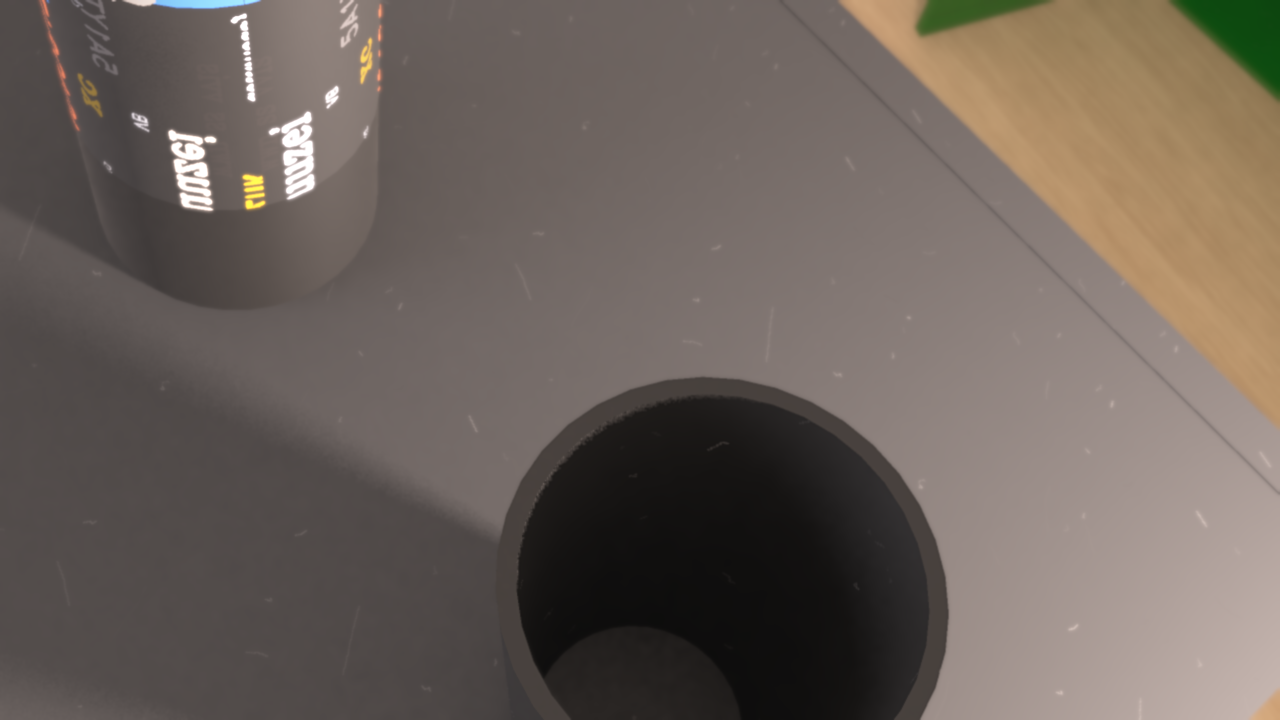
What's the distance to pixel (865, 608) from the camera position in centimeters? Pixel (865, 608) sits about 25.9 centimeters away.
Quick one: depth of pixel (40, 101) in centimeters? 35.6 centimeters from the camera.
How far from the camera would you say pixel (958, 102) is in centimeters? It's 175.8 centimeters away.
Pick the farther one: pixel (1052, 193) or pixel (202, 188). Pixel (1052, 193) is further away.
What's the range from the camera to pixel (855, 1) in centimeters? Its depth is about 180.1 centimeters.
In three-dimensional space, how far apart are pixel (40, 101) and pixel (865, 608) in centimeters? Best guess: 21.8 centimeters.
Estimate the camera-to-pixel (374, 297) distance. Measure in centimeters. It's 34.7 centimeters away.
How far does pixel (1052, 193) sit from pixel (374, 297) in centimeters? It comes to 147.1 centimeters.
